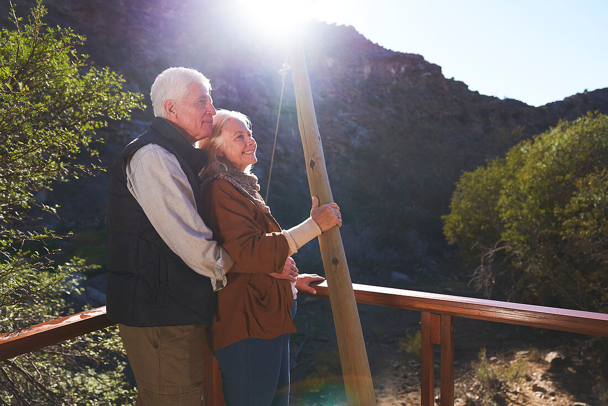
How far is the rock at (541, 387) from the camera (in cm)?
652.7
